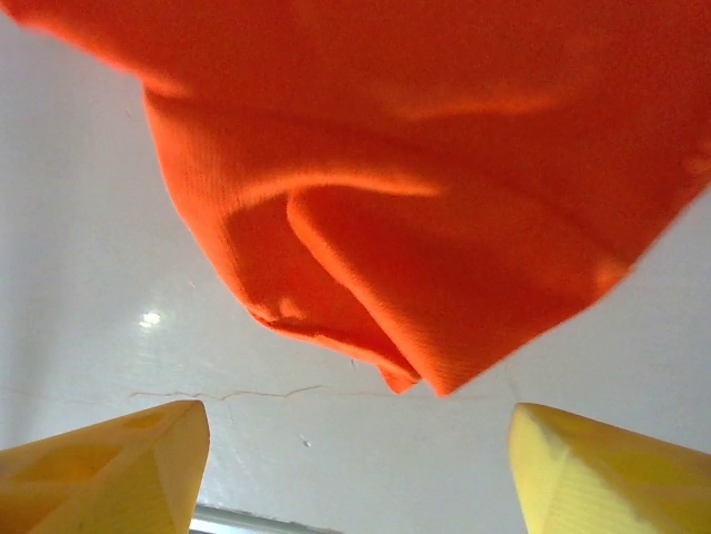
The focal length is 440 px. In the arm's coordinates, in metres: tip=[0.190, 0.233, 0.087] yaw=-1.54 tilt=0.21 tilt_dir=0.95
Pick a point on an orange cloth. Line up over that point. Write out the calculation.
Orange cloth: at (416, 183)
Spot straight below the gripper: (386, 317)
Offset right in the picture ~ 0.007 m
Offset up in the picture ~ 0.043 m
Picture right, in the arm's axes = (cos(yaw), sin(yaw)) = (cos(-1.54), sin(-1.54)) = (0.031, -1.000)
Picture up, in the arm's axes = (-sin(yaw), cos(yaw)) = (1.000, 0.031)
Move = offset right * picture right + offset up * picture up = 0.007 * (0.031, -1.000) + 0.043 * (1.000, 0.031) = (0.043, -0.006) m
Target = tip + move = (0.190, 0.233) + (0.043, -0.006) = (0.233, 0.227) m
Length of the move = sqrt(0.043**2 + (-0.006)**2) = 0.043 m
Lined up already (within 0.02 m)? 0.043 >= 0.02, so no
